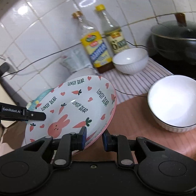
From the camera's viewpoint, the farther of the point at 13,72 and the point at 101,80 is the point at 13,72.
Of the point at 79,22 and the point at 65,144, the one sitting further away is the point at 79,22.
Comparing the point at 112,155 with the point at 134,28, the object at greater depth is the point at 134,28.
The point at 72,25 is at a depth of 374 millimeters.
